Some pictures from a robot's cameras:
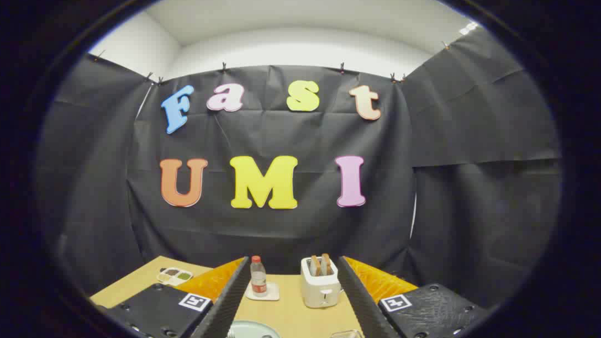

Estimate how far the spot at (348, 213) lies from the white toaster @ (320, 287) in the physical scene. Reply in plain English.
They're about 534 millimeters apart.

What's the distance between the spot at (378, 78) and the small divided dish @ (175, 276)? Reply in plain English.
About 1830 millimeters.

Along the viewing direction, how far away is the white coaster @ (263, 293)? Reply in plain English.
The white coaster @ (263, 293) sits about 506 millimeters away.

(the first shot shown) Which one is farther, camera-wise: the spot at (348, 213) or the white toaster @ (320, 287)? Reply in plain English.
My answer is the spot at (348, 213).

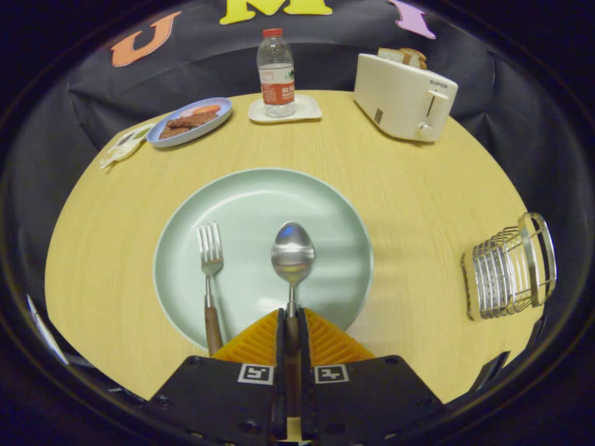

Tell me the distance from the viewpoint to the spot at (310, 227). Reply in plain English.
Estimated at 199 millimeters.

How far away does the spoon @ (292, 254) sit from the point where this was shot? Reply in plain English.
Approximately 166 millimeters.

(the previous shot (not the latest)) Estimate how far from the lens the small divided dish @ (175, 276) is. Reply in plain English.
Maybe 500 millimeters.

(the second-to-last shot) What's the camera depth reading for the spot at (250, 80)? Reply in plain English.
I'd say 994 millimeters.

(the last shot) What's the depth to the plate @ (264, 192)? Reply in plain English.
Depth: 221 millimeters.

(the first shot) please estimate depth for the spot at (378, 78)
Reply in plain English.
It's roughly 1047 millimeters from the lens.

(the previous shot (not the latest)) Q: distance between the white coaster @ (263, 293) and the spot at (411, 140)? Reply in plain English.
Roughly 1219 millimeters in a straight line.

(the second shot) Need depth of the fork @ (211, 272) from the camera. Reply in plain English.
168 millimeters from the camera.

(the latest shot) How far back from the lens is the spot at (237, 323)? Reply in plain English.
I'd estimate 148 millimeters.

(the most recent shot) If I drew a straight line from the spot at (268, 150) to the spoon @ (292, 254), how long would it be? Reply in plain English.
Around 201 millimeters.

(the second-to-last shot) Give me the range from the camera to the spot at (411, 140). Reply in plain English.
The spot at (411, 140) sits about 951 millimeters away.

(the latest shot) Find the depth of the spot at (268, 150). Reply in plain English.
About 284 millimeters.

